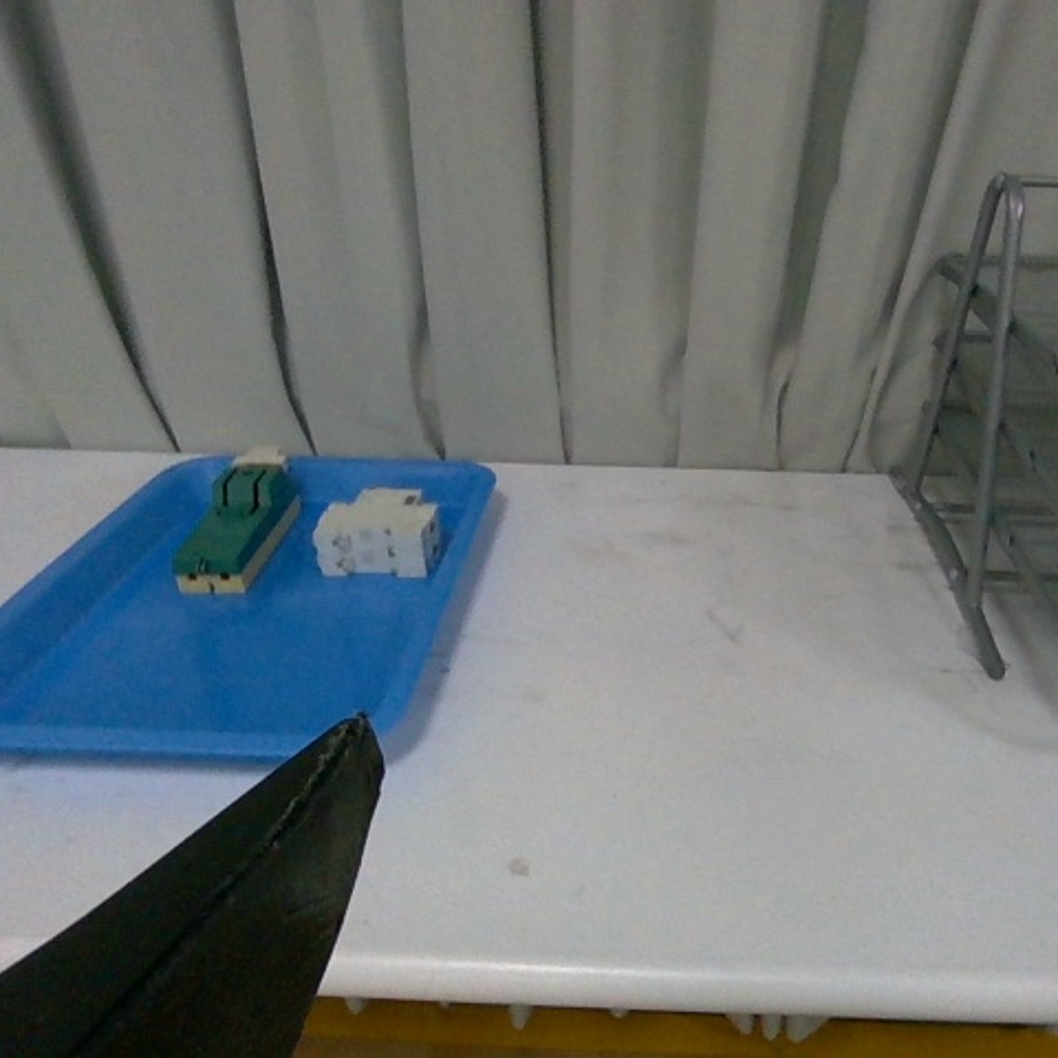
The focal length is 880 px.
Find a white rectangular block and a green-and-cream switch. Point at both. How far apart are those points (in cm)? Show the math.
White rectangular block: pixel (378, 534), depth ≈ 59.6 cm
Green-and-cream switch: pixel (234, 523), depth ≈ 61.2 cm
Offset across the image ≈ 10.6 cm
Depth offset = 61.2 - 59.6 = 1.6 cm
Distance = √(offset across the image² + depth offset²) = √(10.6² + 1.6²) = 10.7 cm
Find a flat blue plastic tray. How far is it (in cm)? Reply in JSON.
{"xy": [137, 686], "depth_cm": 50.9}
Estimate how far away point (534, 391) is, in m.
0.72
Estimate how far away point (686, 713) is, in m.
0.50
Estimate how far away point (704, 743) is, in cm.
47.6
